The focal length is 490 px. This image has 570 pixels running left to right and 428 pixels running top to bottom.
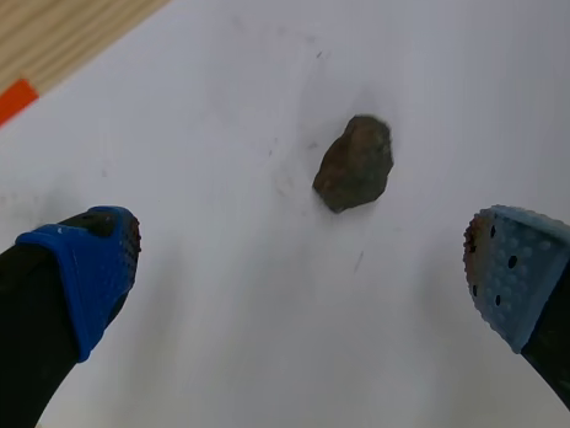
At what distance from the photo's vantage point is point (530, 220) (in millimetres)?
97

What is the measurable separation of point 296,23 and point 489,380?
13.7 centimetres

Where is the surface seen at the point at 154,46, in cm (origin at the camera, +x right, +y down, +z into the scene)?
(-4.0, -5.1, 14.5)

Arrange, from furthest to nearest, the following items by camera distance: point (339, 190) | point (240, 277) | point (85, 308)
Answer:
point (240, 277) > point (339, 190) > point (85, 308)

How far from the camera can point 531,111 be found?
0.15m

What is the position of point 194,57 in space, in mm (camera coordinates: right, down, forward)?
(-27, -47, 145)

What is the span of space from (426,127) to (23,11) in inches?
5.01

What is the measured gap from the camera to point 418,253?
0.16 meters

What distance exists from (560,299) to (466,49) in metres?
0.09

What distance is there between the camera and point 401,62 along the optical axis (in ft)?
0.48

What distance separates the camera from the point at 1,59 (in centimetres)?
14.6

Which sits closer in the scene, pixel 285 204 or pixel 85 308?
pixel 85 308

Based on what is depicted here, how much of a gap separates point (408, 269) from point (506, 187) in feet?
0.13

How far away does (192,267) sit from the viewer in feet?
0.53

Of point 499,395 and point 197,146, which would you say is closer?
point 197,146

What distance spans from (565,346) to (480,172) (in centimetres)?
7.6

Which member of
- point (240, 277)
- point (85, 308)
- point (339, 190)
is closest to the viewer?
point (85, 308)

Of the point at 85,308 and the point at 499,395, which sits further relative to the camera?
the point at 499,395

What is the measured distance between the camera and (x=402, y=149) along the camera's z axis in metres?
0.15

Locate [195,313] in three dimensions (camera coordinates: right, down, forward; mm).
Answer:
(-31, 35, 167)

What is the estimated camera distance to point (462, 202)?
156 millimetres

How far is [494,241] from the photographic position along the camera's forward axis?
4.16 inches

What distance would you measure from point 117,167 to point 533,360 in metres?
0.13
